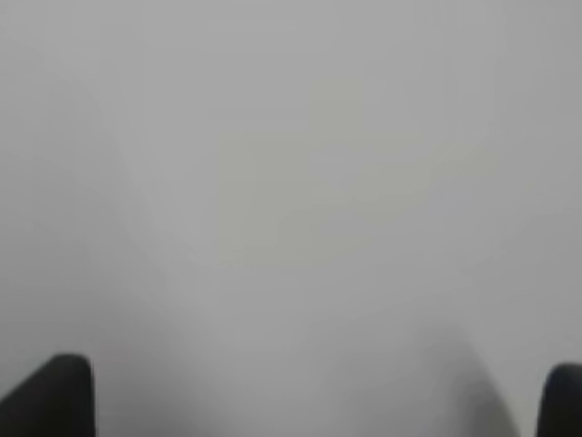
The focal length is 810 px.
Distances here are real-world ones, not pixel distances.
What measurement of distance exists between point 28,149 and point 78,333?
0.043 m

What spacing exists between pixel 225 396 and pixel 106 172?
0.173 ft

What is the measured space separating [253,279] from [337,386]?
0.084ft

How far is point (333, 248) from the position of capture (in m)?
0.157

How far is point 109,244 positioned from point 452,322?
0.065 m

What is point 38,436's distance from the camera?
0.098 m

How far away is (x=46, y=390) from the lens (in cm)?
10.4

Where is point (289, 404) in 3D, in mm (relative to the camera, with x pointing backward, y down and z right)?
(-136, 31, 0)

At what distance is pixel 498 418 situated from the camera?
0.138 m

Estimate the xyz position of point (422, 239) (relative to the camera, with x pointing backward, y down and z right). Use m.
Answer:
(-0.160, 0.004, 0.026)

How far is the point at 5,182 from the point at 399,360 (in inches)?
3.21

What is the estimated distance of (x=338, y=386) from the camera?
13.9 centimetres

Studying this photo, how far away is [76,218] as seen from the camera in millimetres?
154

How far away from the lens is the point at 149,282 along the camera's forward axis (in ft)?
0.483

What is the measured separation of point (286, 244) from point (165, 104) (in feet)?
0.144

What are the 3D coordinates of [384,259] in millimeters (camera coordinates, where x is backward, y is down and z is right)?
(-156, 8, 18)

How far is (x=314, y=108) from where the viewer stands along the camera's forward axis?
180 mm

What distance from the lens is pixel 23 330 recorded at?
14.0 centimetres
